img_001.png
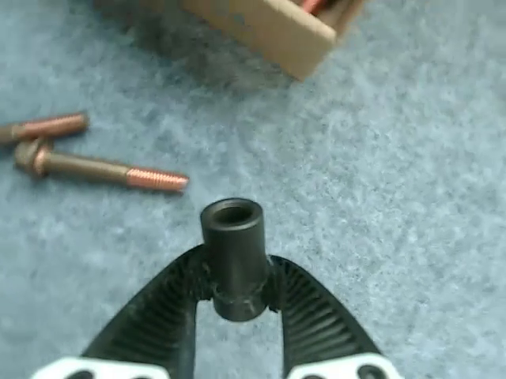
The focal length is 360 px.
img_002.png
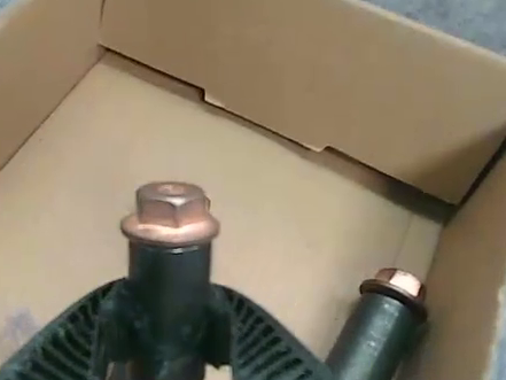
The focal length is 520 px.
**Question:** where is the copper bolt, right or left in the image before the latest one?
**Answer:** left

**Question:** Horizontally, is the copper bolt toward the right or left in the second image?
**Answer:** left

